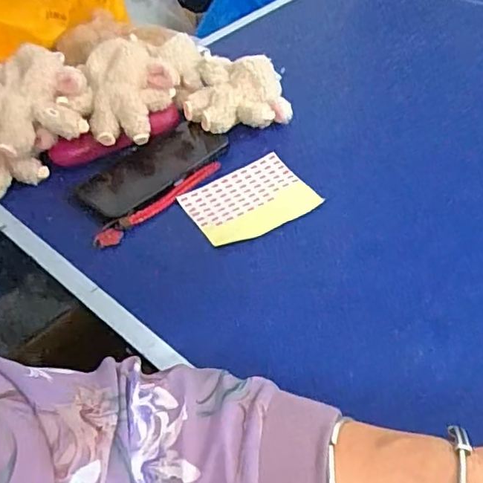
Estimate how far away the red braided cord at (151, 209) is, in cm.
54.8
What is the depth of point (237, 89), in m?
0.602
